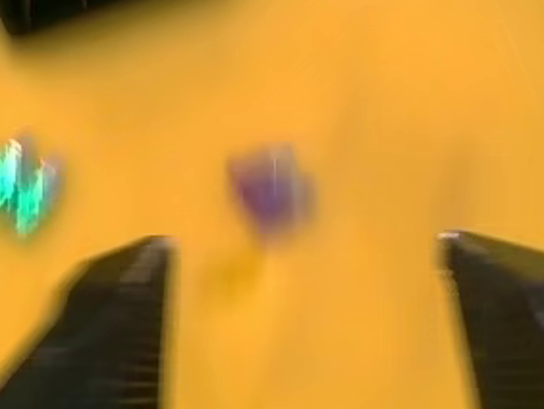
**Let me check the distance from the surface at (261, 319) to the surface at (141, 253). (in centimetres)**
8.6 centimetres

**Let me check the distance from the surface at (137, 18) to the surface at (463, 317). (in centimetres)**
14.0 centimetres

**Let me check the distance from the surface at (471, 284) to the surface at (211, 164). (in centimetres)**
10.8 centimetres

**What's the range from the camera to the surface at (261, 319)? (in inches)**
6.8 inches

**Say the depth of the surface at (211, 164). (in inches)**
7.5 inches

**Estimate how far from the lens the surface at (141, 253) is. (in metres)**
0.089 metres

